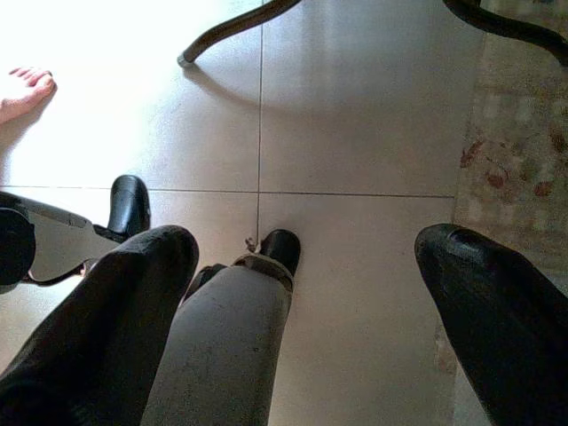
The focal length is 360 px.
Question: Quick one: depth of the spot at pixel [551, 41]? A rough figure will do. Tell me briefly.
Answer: It's roughly 52 cm from the lens.

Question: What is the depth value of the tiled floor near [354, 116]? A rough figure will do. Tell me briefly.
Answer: About 59 cm from the camera.

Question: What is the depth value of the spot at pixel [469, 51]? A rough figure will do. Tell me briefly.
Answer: It's 58 cm away.

